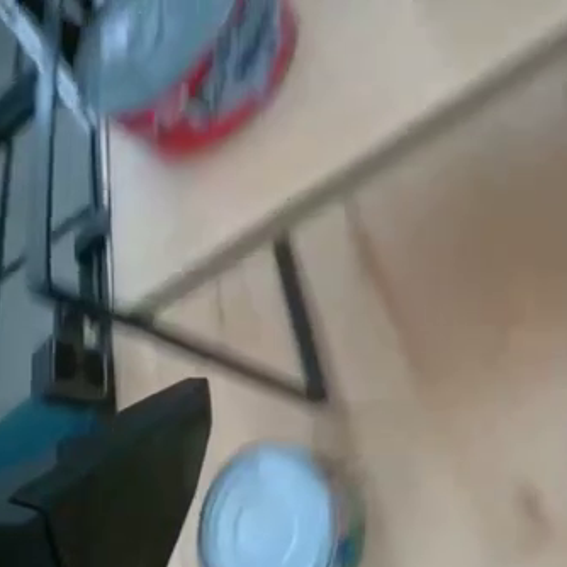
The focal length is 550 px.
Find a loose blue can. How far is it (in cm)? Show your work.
Location: (279, 527)
Edges: (199, 526), (364, 526)
Apparent size = 364 - 199 = 165 px
True size ≈ 8.8 cm
Distance = focal length · true size / apparent size = 550 · 8.8 / 165 = 29.3 cm
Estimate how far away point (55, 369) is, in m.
0.39
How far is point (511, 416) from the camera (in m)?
0.27
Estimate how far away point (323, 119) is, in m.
0.18
